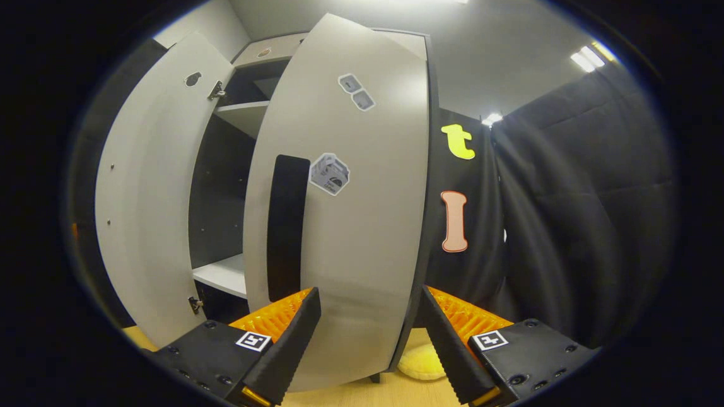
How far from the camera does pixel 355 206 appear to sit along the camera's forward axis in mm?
275

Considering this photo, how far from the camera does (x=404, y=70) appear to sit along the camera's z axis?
299mm

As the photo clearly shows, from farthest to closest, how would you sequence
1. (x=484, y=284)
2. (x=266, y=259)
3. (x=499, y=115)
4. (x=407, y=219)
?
(x=499, y=115), (x=484, y=284), (x=407, y=219), (x=266, y=259)

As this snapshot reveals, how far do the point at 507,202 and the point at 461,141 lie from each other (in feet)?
1.473

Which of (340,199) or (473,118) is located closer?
(340,199)

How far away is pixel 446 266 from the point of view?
30.66 inches

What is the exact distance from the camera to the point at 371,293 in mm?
275

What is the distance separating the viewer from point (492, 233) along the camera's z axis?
2.684 feet

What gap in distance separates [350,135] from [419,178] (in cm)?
12.7

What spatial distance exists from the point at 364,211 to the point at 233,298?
0.609 m

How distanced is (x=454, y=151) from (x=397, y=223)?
2.730ft

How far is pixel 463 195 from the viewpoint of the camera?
837 mm

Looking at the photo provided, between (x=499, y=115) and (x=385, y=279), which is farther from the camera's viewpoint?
(x=499, y=115)

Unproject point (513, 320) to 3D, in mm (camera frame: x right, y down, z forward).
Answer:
(684, 608, 562)

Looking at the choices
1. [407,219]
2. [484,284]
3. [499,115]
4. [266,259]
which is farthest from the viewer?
[499,115]

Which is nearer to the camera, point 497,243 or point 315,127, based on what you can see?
point 315,127

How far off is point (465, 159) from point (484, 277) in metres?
0.680

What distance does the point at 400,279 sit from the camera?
28.5 centimetres

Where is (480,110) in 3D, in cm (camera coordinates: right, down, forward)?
(88.9, -80.7, 116.9)

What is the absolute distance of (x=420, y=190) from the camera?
29.6 centimetres

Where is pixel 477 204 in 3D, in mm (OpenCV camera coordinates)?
(558, 2, 855)

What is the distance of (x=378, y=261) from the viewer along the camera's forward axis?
280 millimetres

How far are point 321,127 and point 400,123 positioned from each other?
0.124 meters
